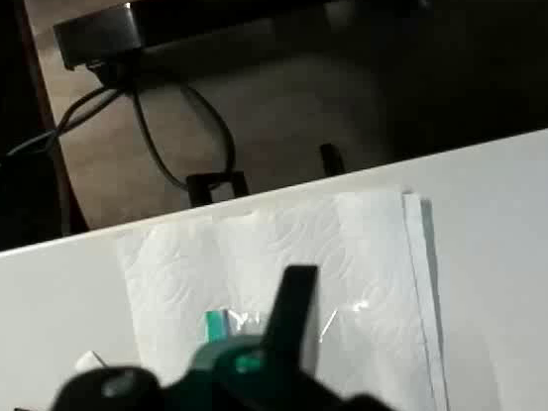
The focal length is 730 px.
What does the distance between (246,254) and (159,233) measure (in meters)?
0.05

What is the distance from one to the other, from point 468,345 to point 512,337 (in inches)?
1.13

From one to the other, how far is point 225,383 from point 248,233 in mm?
338

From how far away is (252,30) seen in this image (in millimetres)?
1292

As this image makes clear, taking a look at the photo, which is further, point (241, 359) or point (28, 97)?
point (28, 97)

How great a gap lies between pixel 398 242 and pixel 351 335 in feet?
0.21

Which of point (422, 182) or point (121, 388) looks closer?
point (121, 388)

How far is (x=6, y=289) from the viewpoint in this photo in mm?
473

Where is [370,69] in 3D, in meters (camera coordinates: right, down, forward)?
(0.170, -0.240, 1.275)

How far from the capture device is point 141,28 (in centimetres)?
116.7

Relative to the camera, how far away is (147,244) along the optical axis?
45.8cm

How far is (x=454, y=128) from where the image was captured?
1.26m

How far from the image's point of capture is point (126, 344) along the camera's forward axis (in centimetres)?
46.7

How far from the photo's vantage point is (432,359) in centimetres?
44.6

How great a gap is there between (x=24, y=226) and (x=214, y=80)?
0.42 m

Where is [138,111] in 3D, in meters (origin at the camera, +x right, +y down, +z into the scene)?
(-0.231, -0.163, 1.315)

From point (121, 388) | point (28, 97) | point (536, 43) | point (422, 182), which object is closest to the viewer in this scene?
point (121, 388)

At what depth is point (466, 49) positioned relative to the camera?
4.109 ft

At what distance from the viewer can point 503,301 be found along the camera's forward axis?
441 mm

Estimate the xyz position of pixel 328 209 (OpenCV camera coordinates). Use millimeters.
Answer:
(34, 2, 445)

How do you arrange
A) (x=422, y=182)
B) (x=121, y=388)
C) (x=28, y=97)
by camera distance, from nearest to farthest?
(x=121, y=388), (x=422, y=182), (x=28, y=97)

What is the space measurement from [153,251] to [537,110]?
0.97m

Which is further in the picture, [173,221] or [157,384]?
[173,221]
